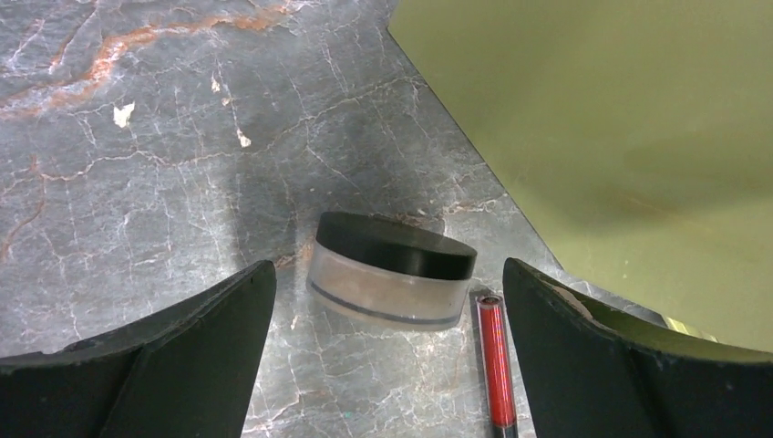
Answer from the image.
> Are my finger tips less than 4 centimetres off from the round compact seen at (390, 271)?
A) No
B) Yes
B) Yes
